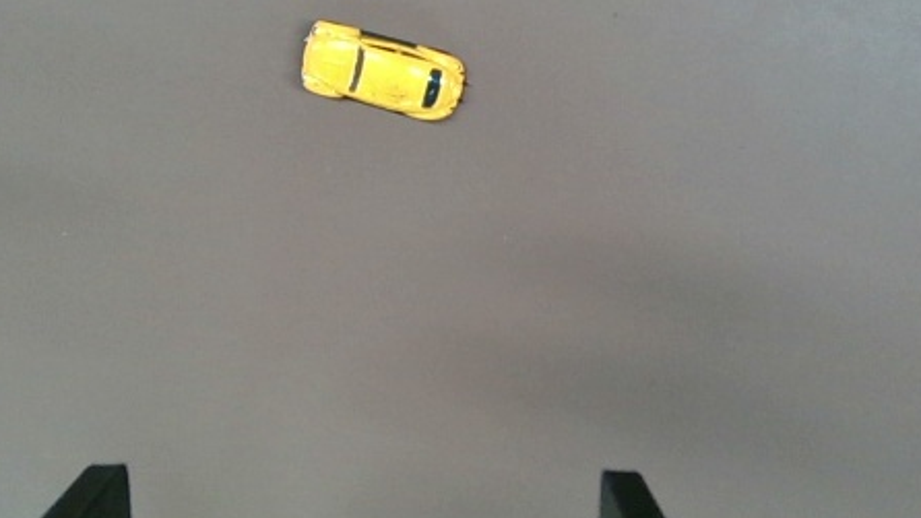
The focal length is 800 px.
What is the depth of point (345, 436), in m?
0.612
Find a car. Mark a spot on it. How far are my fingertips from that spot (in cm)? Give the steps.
Where the fingertips would meet: at (371, 488), depth ~ 16.4 cm
Car: at (380, 71), depth ~ 50.8 cm
Ahead = object depth - fingertip depth = 50.8 - 16.4 = 34.4 cm
Right of the fingertips ~ -1.7 cm
Down from the fingertips ~ -14.0 cm
Distance = sqrt(ahead**2 + right**2 + down**2) = sqrt(34.4**2 + (-1.7)**2 + (-14.0)**2) = 37.2 cm
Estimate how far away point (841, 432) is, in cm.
60.7
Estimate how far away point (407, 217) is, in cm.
56.8
